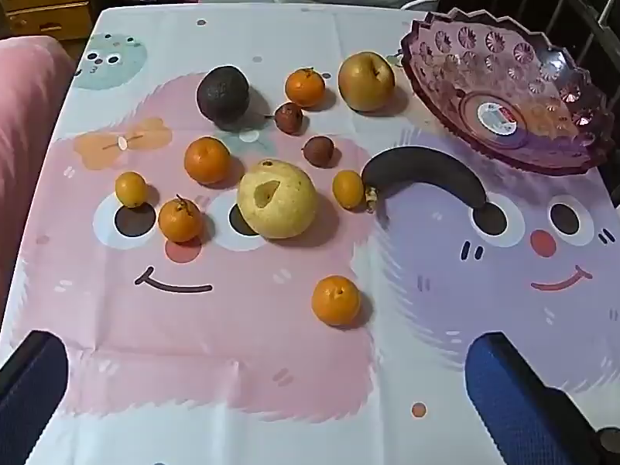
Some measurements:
Suppose the photo is turned upside down. Does the dark avocado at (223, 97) end up nearer the top than the tangerine at (334, 300)?
A: yes
B: no
B: no
In standard pixel coordinates, does the black banana have a larger x-coordinate than the dark avocado?
A: yes
B: no
A: yes
Suppose a bug flipped the camera feed horizontally. Would the black banana then show up to the right or left of the dark avocado?
A: right
B: left
B: left
Tearing strips off a print of this image starting at its bottom, which of the tangerine at (334, 300) or the apple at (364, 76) is torn away first?
A: the apple
B: the tangerine
B: the tangerine
